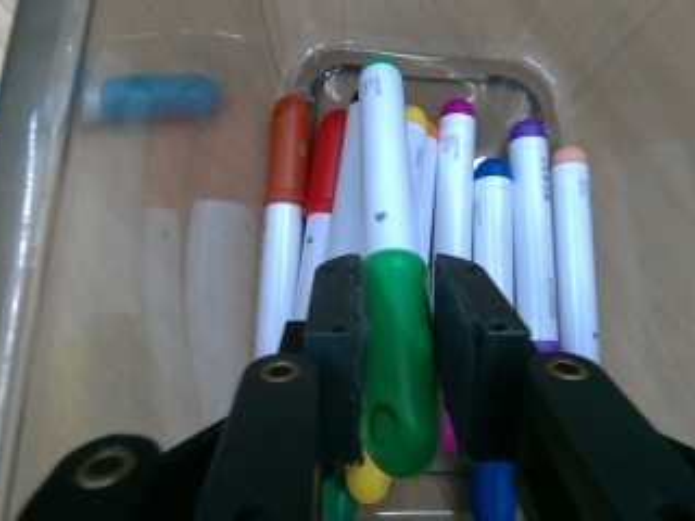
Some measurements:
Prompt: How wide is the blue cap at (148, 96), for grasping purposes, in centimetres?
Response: About 1.6 centimetres.

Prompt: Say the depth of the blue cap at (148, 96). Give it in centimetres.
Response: About 18.5 centimetres.

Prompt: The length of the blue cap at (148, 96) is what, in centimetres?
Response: About 4.5 centimetres.

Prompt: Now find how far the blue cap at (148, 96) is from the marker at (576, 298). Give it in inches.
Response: About 7.1 inches.

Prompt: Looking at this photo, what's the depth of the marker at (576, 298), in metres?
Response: About 0.172 metres.

